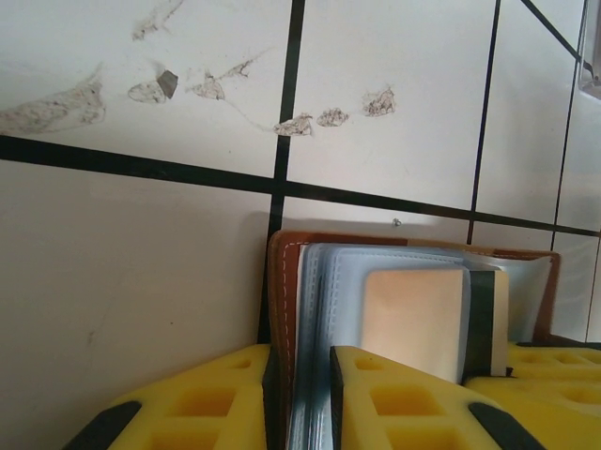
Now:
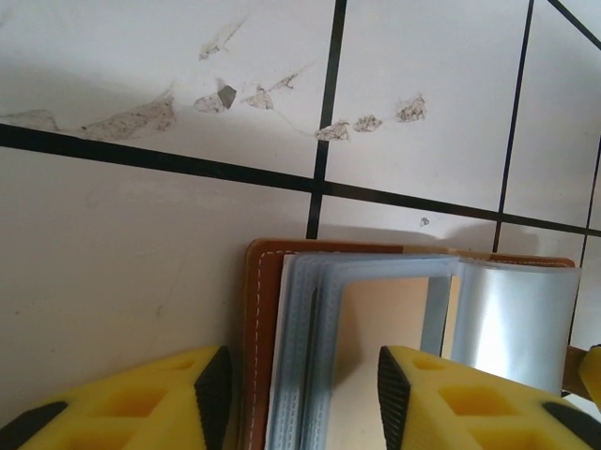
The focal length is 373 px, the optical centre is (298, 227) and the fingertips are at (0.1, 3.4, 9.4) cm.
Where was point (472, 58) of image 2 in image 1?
[442, 50]
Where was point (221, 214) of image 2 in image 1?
[167, 220]
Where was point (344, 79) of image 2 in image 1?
[305, 68]
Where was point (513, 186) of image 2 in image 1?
[484, 183]
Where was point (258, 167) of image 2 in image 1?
[210, 166]
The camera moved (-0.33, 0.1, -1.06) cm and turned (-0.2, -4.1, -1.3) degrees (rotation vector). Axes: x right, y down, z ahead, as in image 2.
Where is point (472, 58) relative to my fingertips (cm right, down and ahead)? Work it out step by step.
Match in image 1: (442, 50)
Lens distortion: small
Corrected for the turn = (442, 50) rotated by (0.2, 4.1, 1.3) degrees = (478, 47)
Parallax in y = 47 - 58 = -11 px
Pixels from centre = 47 - 227 = -180 px
Depth = (focal length * move down - pixels from centre * move ahead) / parallax = (373 * 0.1 - (-180) * (-1.06)) / (-11) = (37.3 - 190.8) / (-11) = -153.5 / (-11) = 14.0 cm
Right of the camera = (x - centre x) * depth / focal length = (472 - 298) * 14.0 / 373 = 6.5 cm
Down from the camera = (y - centre y) * depth / focal length = (58 - 227) * 14.0 / 373 = -6.3 cm
Offset = (right, down, depth) - fingertips = (6.5, -6.3, 14.0) - (0.1, 3.4, 9.4) = (6.4, -9.7, 4.6) cm
Would the fingertips close on that exact spot? no
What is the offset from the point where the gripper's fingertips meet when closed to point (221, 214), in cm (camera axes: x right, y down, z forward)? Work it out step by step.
Match in image 1: (167, 220)
Lens distortion: small
Corrected for the turn = (167, 220) rotated by (0.2, 4.1, 1.3) degrees = (196, 216)
Parallax in x = 196 - 221 = -25 px
Pixels from centre = 196 - 298 = -102 px
Depth = (focal length * move right - pixels from centre * move ahead) / parallax = (373 * (-0.33) - (-102) * (-1.06)) / (-25) = (-123.09 - 108.12) / (-25) = -231.21 / (-25) = 9.2 cm
Right of the camera = (x - centre x) * depth / focal length = (221 - 298) * 9.2 / 373 = -1.9 cm
Down from the camera = (y - centre y) * depth / focal length = (214 - 227) * 9.2 / 373 = -0.3 cm
Offset = (right, down, depth) - fingertips = (-1.9, -0.3, 9.2) - (0.1, 3.4, 9.4) = (-2.0, -3.7, -0.2) cm
Would the fingertips close on that exact spot? no
